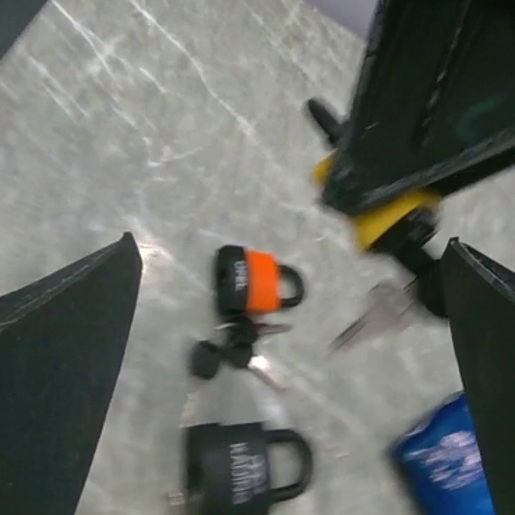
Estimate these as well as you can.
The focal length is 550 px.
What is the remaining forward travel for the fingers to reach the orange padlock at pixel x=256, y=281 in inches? 4.4 in
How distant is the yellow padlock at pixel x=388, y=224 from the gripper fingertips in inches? 1.6 in
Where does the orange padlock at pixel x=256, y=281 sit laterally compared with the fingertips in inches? 1.2 in left
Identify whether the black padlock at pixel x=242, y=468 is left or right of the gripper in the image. left
